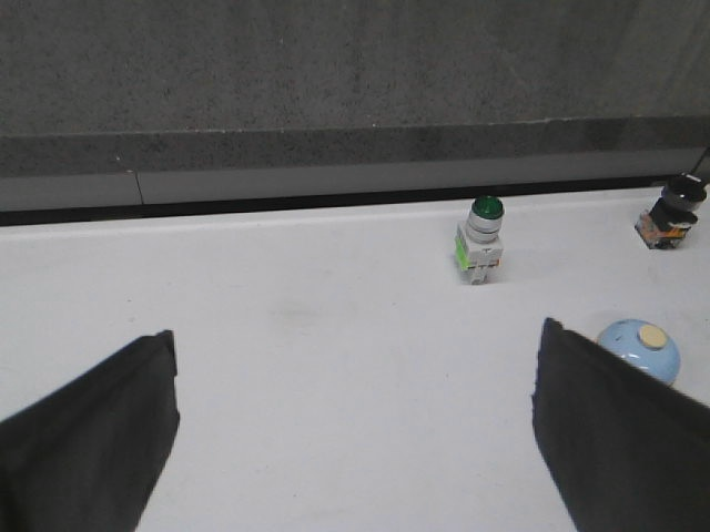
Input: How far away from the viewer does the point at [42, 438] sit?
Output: 2.6 inches.
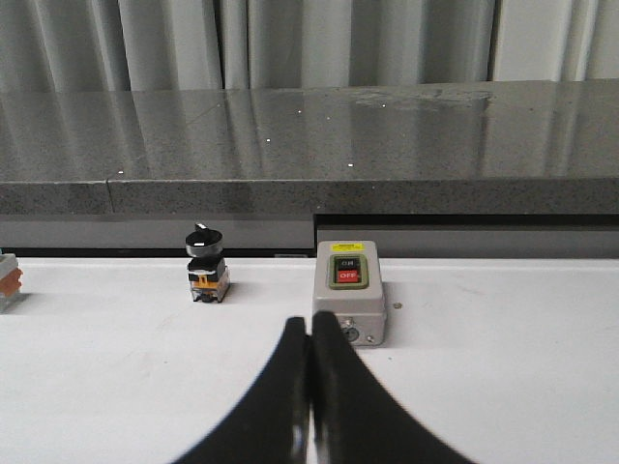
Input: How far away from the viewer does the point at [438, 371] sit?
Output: 14.6 inches.
